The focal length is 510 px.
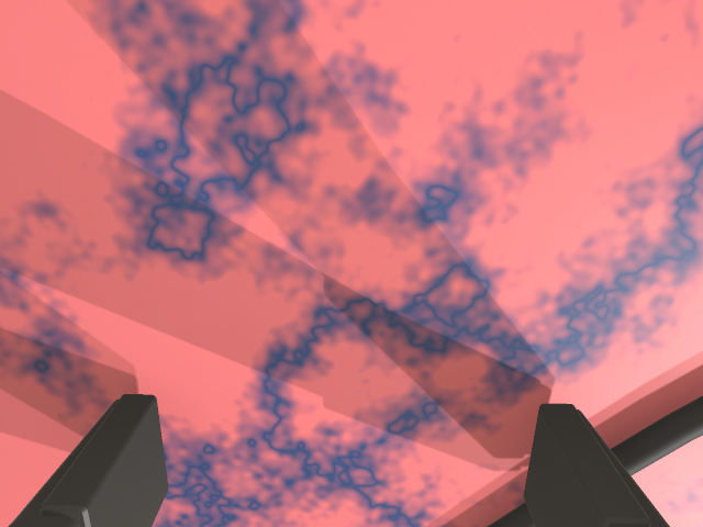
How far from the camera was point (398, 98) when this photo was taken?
8.0 centimetres

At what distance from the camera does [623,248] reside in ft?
0.295

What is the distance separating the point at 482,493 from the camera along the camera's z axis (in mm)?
112

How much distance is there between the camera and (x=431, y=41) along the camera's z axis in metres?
0.077

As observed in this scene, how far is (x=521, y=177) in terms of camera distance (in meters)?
0.085

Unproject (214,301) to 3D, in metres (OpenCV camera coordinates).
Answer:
(-0.025, 0.007, 0.094)

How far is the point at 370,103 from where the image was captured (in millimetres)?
81

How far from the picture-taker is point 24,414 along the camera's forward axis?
10.3 cm

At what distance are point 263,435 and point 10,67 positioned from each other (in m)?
0.079

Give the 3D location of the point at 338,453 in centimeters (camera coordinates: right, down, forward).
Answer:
(-0.3, 4.0, 10.7)

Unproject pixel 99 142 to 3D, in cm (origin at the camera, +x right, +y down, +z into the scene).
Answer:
(-4.1, -2.0, 8.3)

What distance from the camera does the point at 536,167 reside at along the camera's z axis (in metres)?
0.084

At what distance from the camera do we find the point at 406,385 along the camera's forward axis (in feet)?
0.331
